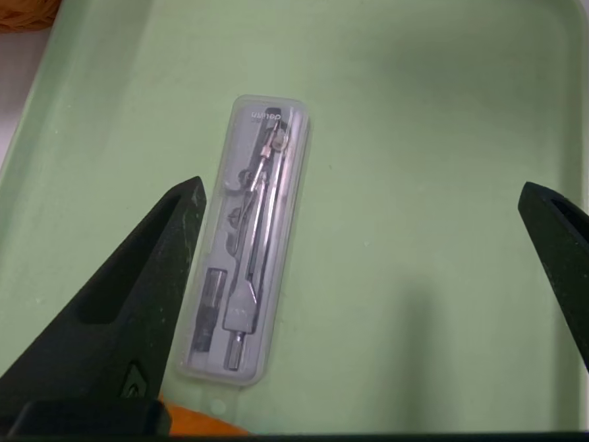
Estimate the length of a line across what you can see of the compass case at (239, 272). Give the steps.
Actual span ≈ 12.8 cm
Opposite edges: (215, 378), (281, 98)
Apparent span = √((281 − 215)² + (378 − 98)²) = 288 px
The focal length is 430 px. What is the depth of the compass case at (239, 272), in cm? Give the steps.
Depth = focal length × actual span / apparent span = 430 × 12.8 / 288 = 19.1 cm
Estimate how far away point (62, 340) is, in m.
0.069
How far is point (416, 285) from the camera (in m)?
0.184
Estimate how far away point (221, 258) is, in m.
0.185
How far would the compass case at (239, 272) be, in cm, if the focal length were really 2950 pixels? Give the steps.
Depth = focal length × actual span / apparent span = 2950 × 12.8 / 288 = 131.1 cm
